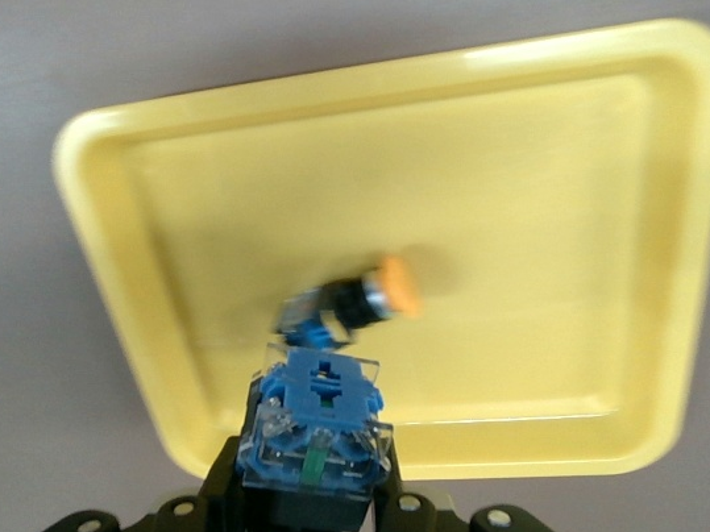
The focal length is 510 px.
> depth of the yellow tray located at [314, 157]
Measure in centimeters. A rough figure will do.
The camera is 28cm from the yellow tray located at [314, 157].
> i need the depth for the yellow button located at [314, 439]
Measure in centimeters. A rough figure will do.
Looks like 12cm.
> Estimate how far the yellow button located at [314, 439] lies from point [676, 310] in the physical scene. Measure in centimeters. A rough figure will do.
It's about 23cm.
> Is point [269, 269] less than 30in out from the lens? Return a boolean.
true
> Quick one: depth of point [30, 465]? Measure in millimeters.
424mm from the camera.
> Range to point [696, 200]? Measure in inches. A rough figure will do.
It's about 10in away.
